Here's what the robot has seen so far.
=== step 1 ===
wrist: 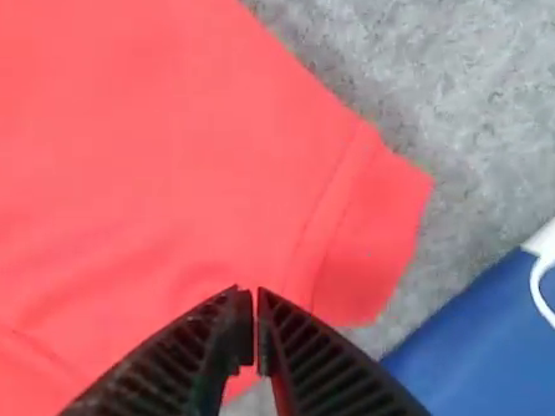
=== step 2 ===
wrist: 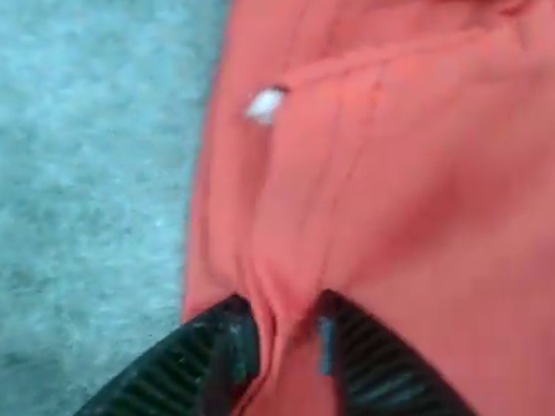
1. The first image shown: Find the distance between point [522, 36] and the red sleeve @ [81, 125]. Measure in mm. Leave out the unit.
124
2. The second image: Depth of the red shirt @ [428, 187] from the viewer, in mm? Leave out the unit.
113
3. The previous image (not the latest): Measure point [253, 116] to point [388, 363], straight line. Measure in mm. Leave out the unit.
93
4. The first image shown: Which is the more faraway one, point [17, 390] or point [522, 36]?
point [17, 390]
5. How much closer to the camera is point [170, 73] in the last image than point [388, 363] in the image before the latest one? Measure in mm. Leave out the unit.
86
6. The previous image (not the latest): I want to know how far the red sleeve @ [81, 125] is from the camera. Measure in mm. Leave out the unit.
158
